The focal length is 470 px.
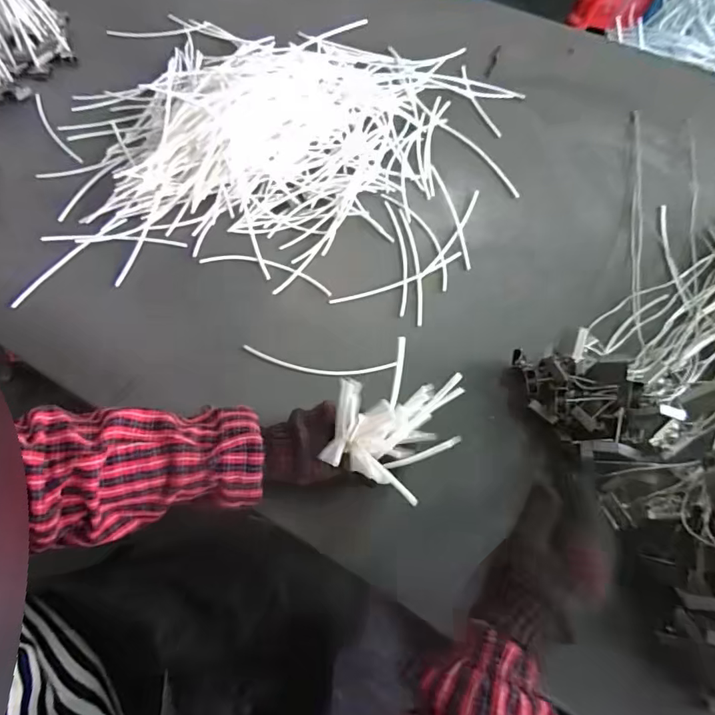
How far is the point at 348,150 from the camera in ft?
2.239

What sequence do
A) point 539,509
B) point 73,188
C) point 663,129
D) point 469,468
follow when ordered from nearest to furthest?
point 539,509 < point 469,468 < point 73,188 < point 663,129

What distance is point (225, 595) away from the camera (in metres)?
0.429

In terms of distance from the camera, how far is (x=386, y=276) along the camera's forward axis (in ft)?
2.000

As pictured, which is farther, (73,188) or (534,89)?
(534,89)

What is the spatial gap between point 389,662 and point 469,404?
0.926ft

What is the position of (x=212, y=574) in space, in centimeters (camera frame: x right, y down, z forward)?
(-14.3, 21.3, 44.3)

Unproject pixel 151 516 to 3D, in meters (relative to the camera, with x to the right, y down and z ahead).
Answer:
(-0.193, 0.148, 0.418)

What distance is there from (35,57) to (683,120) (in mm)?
1086

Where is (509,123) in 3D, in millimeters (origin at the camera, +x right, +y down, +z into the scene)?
(239, -374, 781)

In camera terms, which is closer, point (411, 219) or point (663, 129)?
point (411, 219)

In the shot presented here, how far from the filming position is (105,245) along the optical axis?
1.985ft

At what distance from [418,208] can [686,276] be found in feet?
1.139

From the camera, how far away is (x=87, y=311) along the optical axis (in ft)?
1.858

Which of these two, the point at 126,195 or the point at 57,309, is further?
the point at 126,195

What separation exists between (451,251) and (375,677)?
19.61 inches

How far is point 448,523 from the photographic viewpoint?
492 mm

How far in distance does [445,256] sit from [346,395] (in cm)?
36.0

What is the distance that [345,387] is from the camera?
337mm

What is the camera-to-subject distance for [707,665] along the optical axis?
41.8 cm

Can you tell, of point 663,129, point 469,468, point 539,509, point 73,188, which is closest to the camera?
point 539,509

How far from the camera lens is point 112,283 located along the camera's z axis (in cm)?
58.2

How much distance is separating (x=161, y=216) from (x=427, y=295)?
1.251ft
